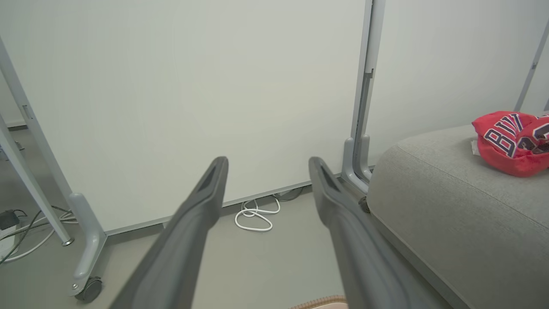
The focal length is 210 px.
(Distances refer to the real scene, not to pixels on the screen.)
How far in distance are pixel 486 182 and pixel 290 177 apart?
57.6 centimetres

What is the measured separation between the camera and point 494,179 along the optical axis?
1.267 feet

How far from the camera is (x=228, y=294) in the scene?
577mm

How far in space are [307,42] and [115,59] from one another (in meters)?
0.534

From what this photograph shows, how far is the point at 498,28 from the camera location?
841 mm

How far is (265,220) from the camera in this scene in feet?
2.672

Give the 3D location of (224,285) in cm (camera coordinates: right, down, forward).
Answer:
(-14.0, 37.3, 60.0)

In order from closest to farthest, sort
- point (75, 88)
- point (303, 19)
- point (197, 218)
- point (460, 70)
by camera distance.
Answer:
point (197, 218), point (75, 88), point (303, 19), point (460, 70)

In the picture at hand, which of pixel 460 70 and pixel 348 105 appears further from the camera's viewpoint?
pixel 460 70

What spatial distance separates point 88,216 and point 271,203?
625 millimetres

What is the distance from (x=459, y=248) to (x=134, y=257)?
2.939 feet

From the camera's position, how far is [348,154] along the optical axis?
35.10 inches

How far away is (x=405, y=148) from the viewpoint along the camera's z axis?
1.837 ft

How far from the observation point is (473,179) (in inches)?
15.93

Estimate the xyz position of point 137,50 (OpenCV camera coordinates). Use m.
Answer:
(-0.349, -0.264, 0.515)

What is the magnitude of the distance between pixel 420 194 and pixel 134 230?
3.110 ft

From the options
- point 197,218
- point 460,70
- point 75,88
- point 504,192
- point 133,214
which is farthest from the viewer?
point 460,70

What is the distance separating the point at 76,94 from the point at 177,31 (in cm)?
30.4

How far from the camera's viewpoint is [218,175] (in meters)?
0.091

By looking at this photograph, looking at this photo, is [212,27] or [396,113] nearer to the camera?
[212,27]

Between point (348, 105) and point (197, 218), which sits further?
point (348, 105)

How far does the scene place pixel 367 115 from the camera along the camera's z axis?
84.7cm

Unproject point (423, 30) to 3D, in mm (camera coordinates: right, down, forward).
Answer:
(550, -459, 742)
